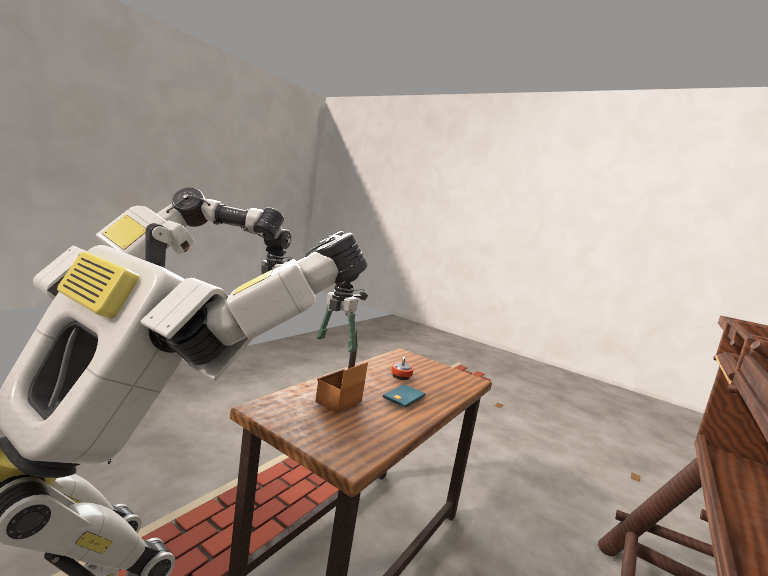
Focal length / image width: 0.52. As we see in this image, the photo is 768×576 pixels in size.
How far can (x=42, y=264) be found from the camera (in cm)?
448.6

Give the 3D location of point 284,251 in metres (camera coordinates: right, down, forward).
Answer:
(-0.354, -0.130, 1.464)

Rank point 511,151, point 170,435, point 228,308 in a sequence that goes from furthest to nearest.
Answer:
point 511,151, point 170,435, point 228,308

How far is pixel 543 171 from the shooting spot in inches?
208.08

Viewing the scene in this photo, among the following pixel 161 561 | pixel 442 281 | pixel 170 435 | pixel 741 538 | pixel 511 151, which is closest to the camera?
pixel 161 561

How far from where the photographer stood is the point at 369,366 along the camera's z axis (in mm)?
2140

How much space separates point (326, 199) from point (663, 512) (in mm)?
6434

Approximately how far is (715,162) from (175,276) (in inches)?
210.84

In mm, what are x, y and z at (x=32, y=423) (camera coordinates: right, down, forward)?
(-794, 306, 929)

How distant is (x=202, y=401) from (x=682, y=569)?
3.121 m

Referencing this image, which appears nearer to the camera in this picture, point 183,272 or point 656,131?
point 656,131

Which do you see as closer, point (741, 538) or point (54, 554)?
point (54, 554)

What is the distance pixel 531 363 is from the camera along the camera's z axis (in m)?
5.321

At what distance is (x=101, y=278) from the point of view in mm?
982

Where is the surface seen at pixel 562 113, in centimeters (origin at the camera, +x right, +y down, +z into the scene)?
(222.0, -217.0, 511.6)

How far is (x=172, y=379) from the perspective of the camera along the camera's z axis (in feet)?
11.151

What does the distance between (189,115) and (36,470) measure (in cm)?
551.3

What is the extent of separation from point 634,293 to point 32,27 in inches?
271.60

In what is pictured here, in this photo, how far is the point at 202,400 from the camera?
10.323 ft

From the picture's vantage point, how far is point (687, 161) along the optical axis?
4458mm

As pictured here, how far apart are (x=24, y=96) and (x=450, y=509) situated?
5305mm

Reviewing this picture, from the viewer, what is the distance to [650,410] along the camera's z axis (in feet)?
14.342
